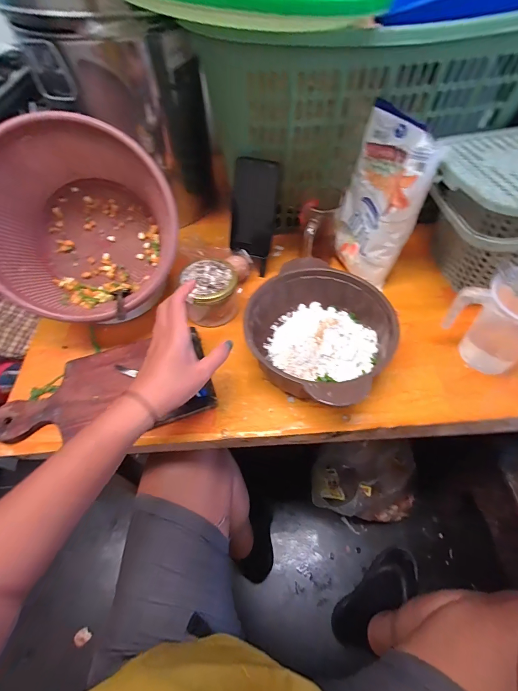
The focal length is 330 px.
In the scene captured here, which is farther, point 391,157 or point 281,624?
point 281,624

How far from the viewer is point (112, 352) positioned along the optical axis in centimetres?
52.3

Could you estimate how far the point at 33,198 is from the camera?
0.500 metres

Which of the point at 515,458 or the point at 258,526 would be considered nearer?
the point at 515,458

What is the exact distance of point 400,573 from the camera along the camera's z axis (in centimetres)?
78.3

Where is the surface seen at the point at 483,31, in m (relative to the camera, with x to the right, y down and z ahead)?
(0.277, -0.386, 0.401)

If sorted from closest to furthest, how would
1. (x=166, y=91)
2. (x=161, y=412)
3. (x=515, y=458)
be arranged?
(x=161, y=412)
(x=166, y=91)
(x=515, y=458)

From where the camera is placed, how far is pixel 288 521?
932 mm

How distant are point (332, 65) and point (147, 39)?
0.942 feet

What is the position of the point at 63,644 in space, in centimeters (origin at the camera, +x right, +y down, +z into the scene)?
(-51.1, 78.2, 85.3)

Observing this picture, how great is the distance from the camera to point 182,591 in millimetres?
491

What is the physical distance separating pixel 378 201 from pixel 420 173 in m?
0.116

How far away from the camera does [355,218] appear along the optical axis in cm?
58.4

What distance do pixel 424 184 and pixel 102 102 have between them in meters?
0.533

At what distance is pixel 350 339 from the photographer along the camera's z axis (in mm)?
474

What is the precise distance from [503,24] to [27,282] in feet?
2.345

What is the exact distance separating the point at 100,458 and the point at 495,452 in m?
0.716

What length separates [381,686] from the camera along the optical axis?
43.3 cm

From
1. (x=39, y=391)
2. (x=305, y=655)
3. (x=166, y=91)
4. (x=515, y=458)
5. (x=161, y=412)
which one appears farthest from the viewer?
(x=305, y=655)

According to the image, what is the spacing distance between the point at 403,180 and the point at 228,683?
0.595 metres

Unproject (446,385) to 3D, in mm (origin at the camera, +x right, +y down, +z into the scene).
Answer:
(278, 59, 484)

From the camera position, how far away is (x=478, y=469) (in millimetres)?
720

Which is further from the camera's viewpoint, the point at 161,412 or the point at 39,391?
the point at 39,391
